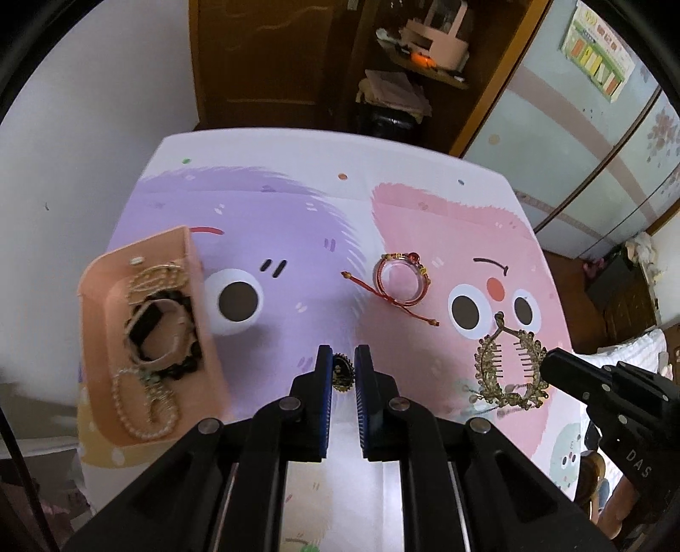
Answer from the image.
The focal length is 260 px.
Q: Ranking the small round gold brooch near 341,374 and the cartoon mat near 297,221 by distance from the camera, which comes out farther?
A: Comparing how far the small round gold brooch near 341,374 and the cartoon mat near 297,221 are from the camera, the farther is the cartoon mat.
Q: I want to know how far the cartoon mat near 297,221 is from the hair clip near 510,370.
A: Measured point to point, the cartoon mat near 297,221 and the hair clip near 510,370 are 30.9cm apart.
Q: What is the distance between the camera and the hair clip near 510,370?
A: The picture puts the hair clip near 510,370 at a depth of 25.7cm.
